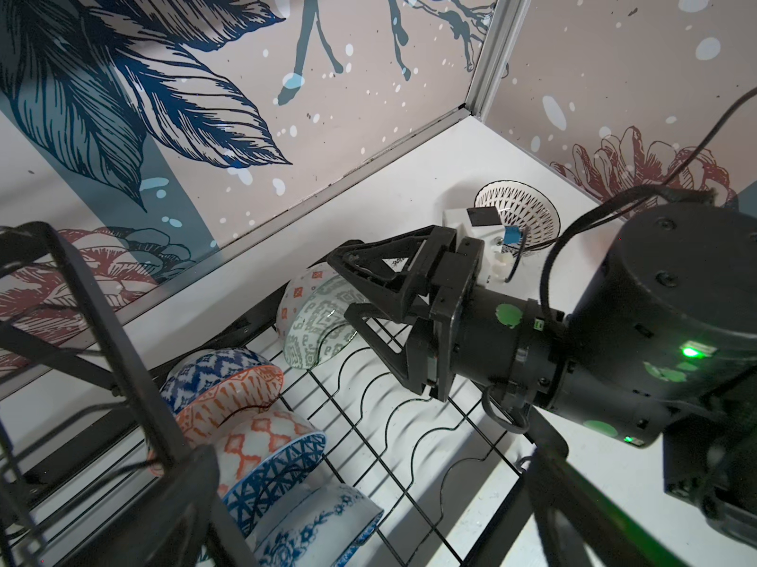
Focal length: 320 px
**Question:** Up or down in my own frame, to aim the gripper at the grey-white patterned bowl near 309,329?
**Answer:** down

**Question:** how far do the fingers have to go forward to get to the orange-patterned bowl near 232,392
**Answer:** approximately 12.5 cm

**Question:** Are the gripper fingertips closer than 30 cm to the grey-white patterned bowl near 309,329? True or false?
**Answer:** true

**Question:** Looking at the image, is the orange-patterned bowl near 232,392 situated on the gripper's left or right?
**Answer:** left

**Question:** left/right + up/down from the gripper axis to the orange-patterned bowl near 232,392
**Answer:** left: 10.5 cm, down: 9.9 cm

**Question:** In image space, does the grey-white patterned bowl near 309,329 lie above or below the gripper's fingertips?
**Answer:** above

